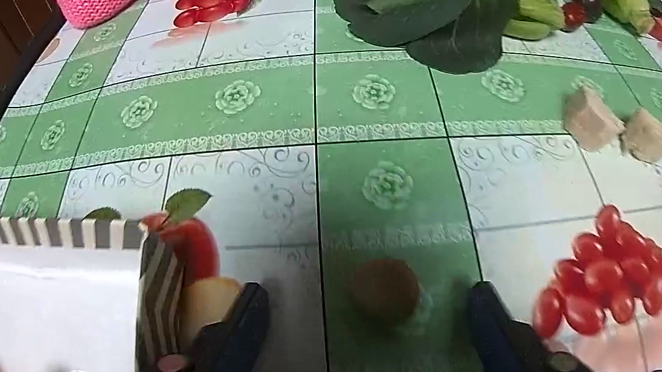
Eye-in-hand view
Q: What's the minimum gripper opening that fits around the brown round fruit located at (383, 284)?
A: 2.2 cm
